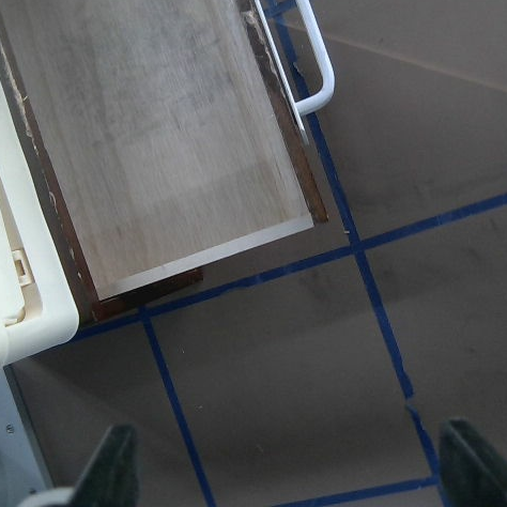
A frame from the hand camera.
image from the wrist: is it up or down to get on the drawer at pixel (162, 134) up
To get my fingers lined up with the drawer at pixel (162, 134), which way and how far do I move sideways? 7.9 centimetres to the left
Forward distance along the gripper's axis, fingertips to the drawer at pixel (162, 134)? 23.0 centimetres
